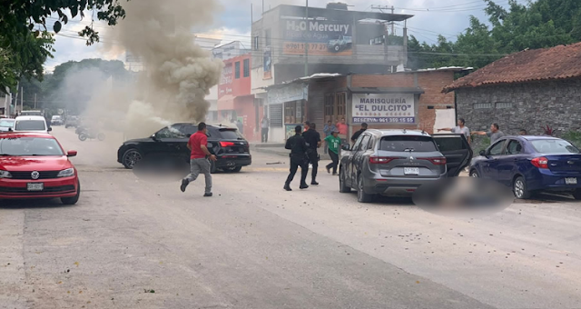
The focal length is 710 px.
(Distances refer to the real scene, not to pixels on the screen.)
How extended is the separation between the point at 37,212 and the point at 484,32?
47814 millimetres

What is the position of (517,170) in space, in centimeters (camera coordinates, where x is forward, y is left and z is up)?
(1575, -507, -35)

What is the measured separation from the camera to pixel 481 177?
1731cm

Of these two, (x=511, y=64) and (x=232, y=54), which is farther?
(x=232, y=54)

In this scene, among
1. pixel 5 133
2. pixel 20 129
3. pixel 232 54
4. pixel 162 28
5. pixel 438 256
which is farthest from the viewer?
pixel 232 54

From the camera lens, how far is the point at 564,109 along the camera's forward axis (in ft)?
80.1

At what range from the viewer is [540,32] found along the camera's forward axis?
47.2 m

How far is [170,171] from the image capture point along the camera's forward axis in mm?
21734

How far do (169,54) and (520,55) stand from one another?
1661 cm

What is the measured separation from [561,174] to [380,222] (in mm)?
5287

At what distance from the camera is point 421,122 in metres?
36.1

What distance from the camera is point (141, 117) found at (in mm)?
33500

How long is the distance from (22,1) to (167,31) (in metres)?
28.5

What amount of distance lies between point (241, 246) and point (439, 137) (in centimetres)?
852

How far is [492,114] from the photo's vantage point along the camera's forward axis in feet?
93.3

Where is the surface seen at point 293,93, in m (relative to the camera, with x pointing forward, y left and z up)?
(40.59, -0.18, 3.52)

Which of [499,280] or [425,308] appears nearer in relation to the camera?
[425,308]

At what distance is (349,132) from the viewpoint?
34281 mm

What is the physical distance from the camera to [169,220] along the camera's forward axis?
12.2 m

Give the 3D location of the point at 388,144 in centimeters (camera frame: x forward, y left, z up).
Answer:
(1480, -205, 22)

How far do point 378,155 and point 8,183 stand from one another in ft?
23.7

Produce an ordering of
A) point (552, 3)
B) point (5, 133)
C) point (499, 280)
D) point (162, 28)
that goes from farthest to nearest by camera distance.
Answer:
point (552, 3) > point (162, 28) > point (5, 133) > point (499, 280)
